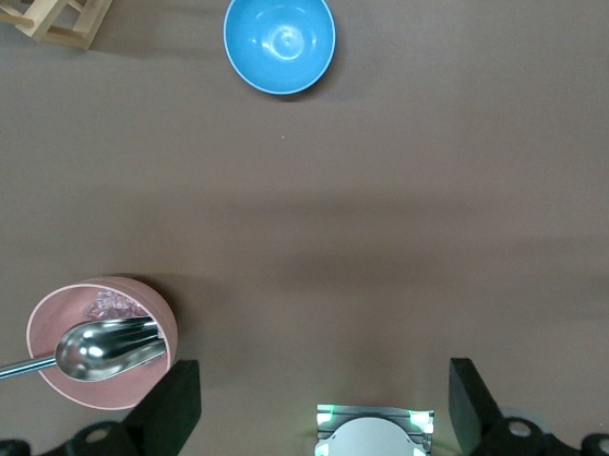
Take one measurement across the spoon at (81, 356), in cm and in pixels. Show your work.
Physical size ≈ 8.1 cm
Edges: (79, 325), (84, 381)
Size in the image = √((84 − 79)² + (381 − 325)²) = 56 px
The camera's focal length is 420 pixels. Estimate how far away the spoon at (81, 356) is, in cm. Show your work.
Distance = focal length × physical size / size in the image = 420 × 8.1 / 56 = 60.8 cm
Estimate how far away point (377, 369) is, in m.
0.670
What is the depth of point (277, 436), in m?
0.713
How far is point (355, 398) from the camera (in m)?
0.687
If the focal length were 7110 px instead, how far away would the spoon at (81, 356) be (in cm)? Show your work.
Distance = focal length × physical size / size in the image = 7110 × 8.1 / 56 = 1028.4 cm
